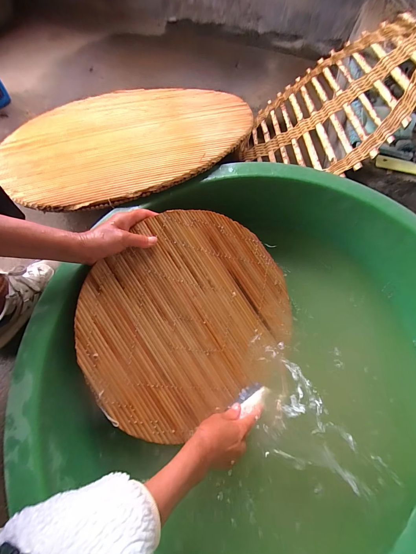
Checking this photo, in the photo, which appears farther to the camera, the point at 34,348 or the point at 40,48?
the point at 40,48

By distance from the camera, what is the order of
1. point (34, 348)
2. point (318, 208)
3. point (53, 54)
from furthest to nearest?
point (53, 54) > point (318, 208) > point (34, 348)

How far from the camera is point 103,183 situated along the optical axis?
497mm

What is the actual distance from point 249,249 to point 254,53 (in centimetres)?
99.6

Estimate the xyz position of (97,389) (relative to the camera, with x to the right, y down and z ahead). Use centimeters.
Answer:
(-16.6, 17.0, 38.9)

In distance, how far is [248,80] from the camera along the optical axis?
1.093 meters

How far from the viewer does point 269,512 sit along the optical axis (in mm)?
393

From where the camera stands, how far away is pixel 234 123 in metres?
0.601

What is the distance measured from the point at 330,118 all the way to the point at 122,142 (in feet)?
1.667

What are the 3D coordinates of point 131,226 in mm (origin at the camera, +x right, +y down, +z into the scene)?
(-125, -83, 424)

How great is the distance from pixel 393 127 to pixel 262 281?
38.3 cm

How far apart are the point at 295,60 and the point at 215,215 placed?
38.93 inches

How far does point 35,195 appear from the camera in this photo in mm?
499

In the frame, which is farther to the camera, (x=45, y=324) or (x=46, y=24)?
(x=46, y=24)

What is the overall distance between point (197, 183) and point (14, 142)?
0.552m

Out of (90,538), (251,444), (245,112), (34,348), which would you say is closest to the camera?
(90,538)

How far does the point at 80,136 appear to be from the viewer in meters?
0.645

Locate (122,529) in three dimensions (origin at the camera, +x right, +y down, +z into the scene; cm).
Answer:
(-7.0, 20.8, 21.3)

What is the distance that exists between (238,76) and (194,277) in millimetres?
1035

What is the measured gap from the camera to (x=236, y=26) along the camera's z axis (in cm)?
102.2

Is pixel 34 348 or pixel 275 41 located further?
pixel 275 41

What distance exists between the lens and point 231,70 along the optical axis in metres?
1.048

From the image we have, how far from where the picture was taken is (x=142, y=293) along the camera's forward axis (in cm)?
42.7
